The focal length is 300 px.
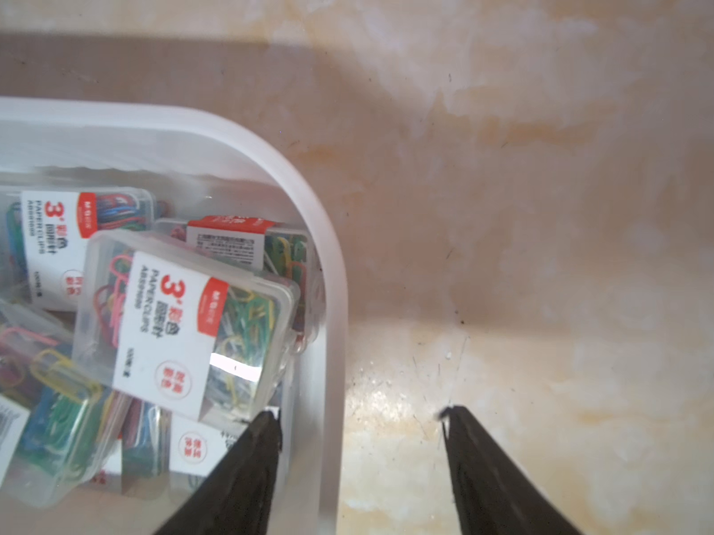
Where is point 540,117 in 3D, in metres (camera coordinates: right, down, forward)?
(0.084, -0.065, 0.137)

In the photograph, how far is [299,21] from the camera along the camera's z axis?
138 mm

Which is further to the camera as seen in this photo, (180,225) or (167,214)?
(167,214)

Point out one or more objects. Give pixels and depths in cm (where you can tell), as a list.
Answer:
- box [333,286]
- clip cases [187,324]: 10.0 cm

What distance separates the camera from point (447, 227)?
144 millimetres

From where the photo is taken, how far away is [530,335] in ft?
0.484

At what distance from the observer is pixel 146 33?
14.2cm

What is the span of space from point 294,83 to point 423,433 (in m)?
0.174

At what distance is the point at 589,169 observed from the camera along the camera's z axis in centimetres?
13.8

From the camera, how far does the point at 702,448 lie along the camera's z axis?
14.9 cm

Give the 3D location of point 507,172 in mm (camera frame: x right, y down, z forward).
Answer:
(71, -42, 140)

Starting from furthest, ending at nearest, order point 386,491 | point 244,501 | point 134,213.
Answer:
point 386,491 → point 134,213 → point 244,501

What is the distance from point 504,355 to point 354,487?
102mm

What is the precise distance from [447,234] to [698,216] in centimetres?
11.5

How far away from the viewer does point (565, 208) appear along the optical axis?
0.460 feet

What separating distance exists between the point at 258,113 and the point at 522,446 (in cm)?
20.3

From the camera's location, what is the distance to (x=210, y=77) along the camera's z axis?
0.143m

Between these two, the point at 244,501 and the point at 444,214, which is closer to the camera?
the point at 244,501
